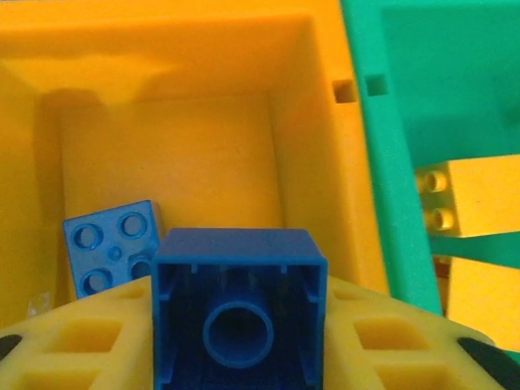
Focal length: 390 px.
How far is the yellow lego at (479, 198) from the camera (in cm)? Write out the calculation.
Real span ≈ 3.1 cm
Opposite edges: (475, 158), (484, 234)
Span in pixels = √((484 - 475)² + (234 - 158)²) = 77 px
Depth = focal length × real span / span in pixels = 390 × 3.1 / 77 = 15.7 cm
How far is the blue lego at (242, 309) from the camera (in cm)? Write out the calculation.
Real span ≈ 3.0 cm
Opposite edges: (153, 309), (325, 309)
Span in pixels = 325 - 153 = 172 px
Depth = focal length × real span / span in pixels = 390 × 3.0 / 172 = 6.8 cm
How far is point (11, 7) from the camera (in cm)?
10.9
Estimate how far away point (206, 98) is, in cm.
18.7
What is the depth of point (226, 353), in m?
0.073
